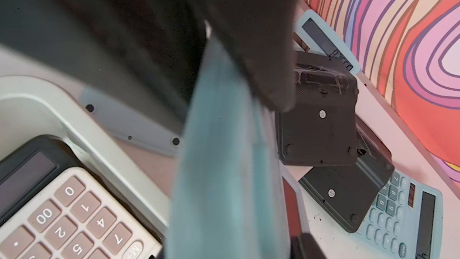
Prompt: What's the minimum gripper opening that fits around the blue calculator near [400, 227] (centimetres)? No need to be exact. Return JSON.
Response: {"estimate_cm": 11}

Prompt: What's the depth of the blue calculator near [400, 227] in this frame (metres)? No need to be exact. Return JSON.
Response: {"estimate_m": 0.40}

